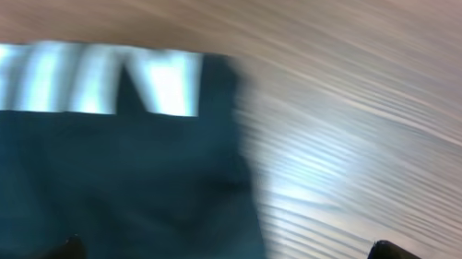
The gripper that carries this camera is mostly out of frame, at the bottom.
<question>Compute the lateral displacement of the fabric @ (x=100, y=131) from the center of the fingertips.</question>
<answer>left 0.099 m</answer>
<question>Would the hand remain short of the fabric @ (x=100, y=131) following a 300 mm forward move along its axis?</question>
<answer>no</answer>
